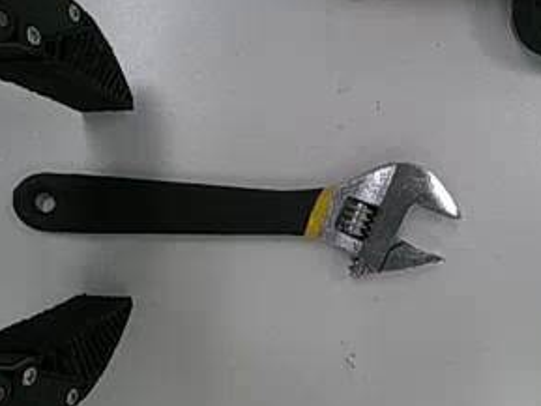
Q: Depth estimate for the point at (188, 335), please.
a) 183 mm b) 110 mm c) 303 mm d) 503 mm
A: a
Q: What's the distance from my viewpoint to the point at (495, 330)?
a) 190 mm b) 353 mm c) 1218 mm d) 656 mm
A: a
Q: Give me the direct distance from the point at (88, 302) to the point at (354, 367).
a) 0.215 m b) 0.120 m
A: b
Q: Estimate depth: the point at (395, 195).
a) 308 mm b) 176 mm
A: b
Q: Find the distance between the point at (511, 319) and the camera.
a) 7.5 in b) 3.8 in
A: a
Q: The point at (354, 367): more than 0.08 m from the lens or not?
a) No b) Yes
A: b
